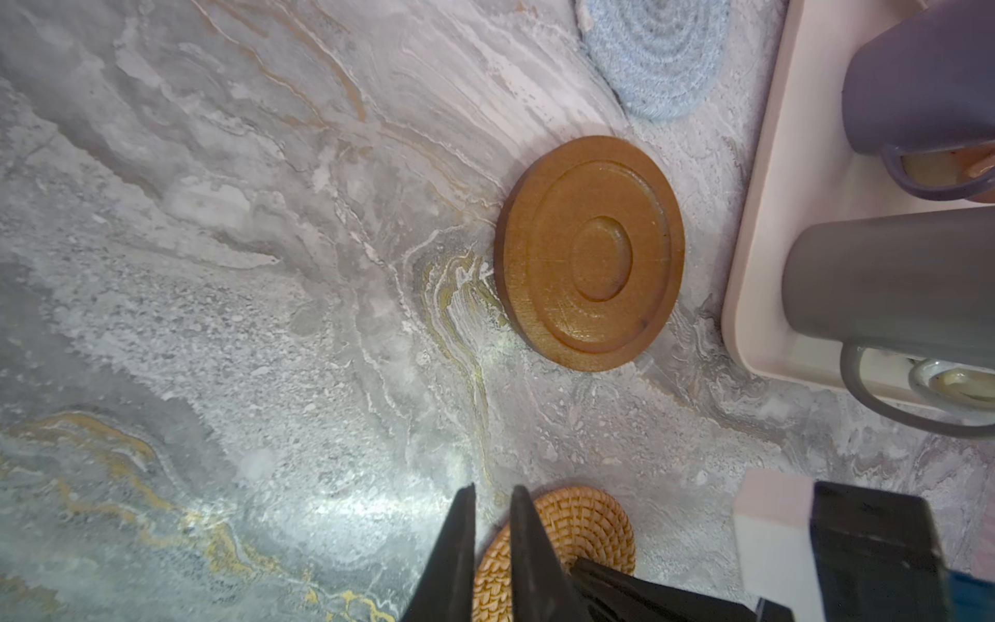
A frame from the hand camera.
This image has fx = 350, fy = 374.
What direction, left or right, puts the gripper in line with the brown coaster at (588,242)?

right

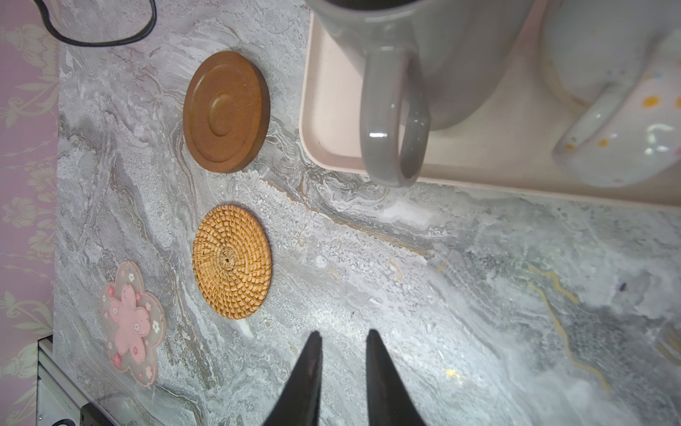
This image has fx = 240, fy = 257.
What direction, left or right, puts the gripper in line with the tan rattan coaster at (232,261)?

left

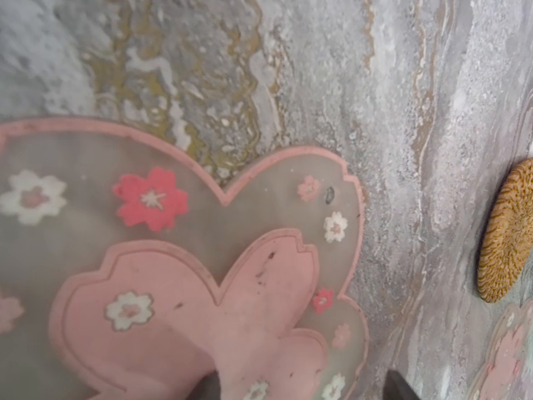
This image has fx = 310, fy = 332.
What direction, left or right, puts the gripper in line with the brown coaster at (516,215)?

right

